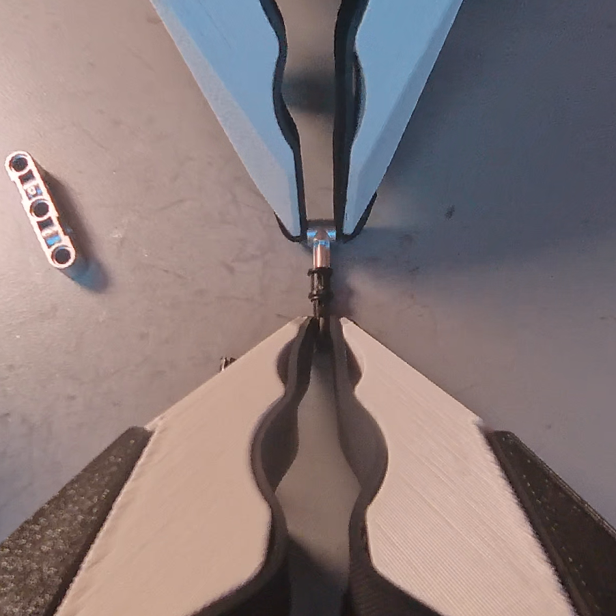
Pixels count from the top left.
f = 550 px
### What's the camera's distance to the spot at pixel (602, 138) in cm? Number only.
17.0

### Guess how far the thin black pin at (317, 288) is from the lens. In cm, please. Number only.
15.4

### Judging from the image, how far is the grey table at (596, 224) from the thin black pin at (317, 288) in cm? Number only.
8.3

